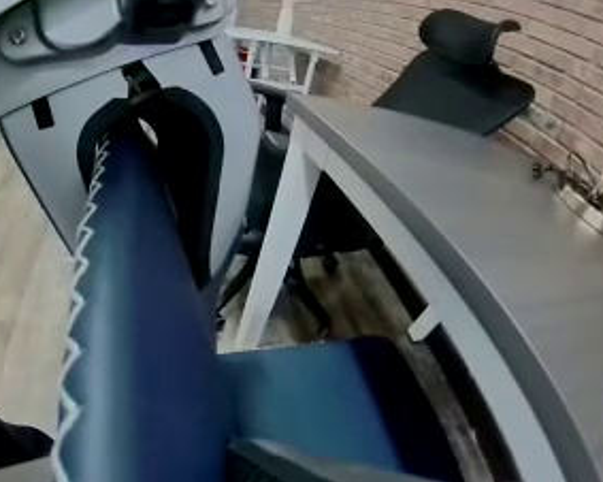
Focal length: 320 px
Euclidean distance the surface at (1, 18) to the surface at (469, 116) = 36.7 in.
greater camera distance (the surface at (463, 423), the surface at (452, 122)) = The surface at (463, 423).
the surface at (408, 299)/the surface at (90, 56) farther from lens = The surface at (408, 299).
range offset the surface at (280, 9) behind the surface at (1, 18) = 92.1 in.
